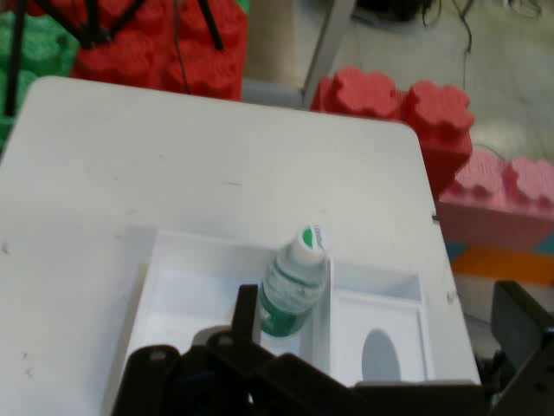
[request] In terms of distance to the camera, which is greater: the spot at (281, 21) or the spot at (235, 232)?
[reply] the spot at (281, 21)
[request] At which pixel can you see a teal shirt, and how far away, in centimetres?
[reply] This photo doesn't show any teal shirt.
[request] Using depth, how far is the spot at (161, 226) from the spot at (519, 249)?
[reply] ~106.7 cm
